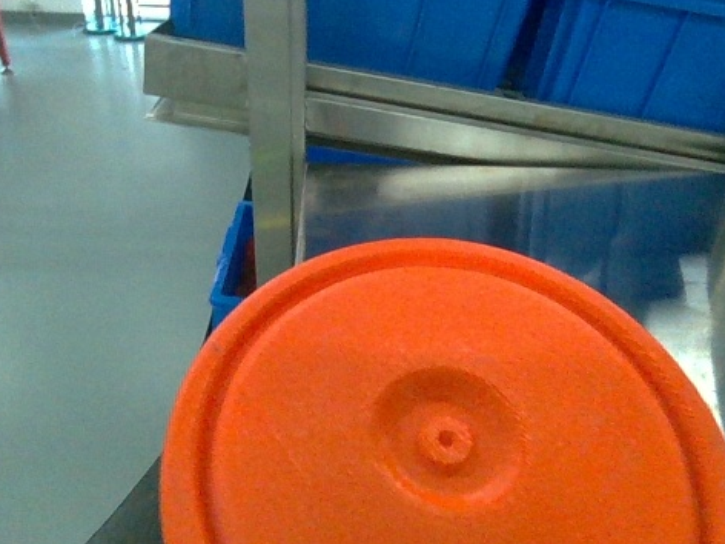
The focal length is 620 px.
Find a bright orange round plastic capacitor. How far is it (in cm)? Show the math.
Position in the image: (426, 424)
Opposite edges: (171, 426), (716, 426)
Span in the image = 716 - 171 = 545 px
True span ~ 5.8 cm
Depth = focal length * true span / span in the image = 620 * 5.8 / 545 = 6.6 cm
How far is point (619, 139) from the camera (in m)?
0.771
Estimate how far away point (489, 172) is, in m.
0.719
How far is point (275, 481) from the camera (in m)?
0.065
